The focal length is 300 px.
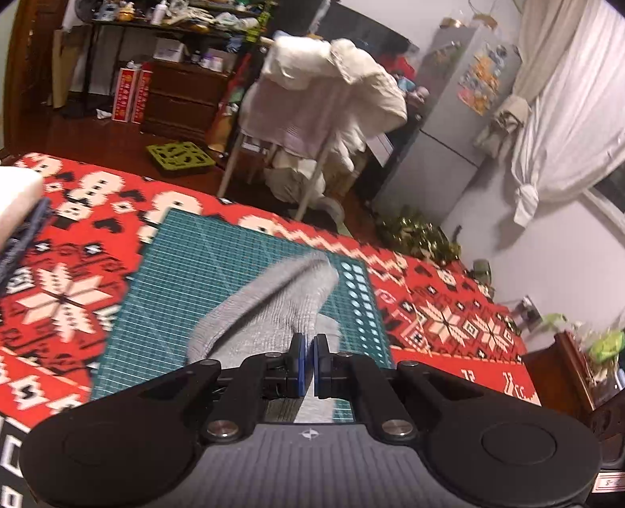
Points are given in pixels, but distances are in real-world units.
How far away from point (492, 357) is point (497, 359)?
0.012m

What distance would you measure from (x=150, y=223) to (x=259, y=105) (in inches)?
30.37

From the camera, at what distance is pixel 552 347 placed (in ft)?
2.284

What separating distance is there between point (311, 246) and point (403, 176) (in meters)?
1.438

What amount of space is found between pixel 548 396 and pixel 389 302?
30.77 inches

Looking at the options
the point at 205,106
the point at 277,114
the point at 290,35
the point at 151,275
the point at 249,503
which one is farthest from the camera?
the point at 205,106

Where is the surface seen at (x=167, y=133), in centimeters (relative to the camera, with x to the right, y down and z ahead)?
(-90.2, -76.5, 159.4)

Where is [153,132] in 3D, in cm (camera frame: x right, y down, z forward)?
(-100.3, -78.5, 158.5)

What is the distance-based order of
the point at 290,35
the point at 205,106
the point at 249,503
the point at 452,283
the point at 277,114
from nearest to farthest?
the point at 249,503 → the point at 452,283 → the point at 277,114 → the point at 290,35 → the point at 205,106

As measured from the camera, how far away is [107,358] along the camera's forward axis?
0.192 m

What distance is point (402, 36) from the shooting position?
155.2 centimetres

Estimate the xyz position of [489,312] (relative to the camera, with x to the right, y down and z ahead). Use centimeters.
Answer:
(35.7, 11.3, 51.6)

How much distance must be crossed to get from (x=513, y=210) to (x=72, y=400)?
1.864 m

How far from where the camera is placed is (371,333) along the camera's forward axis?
1.136ft

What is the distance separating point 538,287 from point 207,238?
1.490 metres

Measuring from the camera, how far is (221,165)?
154.5cm

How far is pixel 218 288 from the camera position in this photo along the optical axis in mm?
305

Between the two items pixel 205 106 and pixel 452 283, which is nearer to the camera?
pixel 452 283

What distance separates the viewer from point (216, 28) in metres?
1.235

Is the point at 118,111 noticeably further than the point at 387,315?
Yes

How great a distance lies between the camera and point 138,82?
4.697ft

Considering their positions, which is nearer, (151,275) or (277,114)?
(151,275)

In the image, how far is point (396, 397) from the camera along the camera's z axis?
0.226 ft
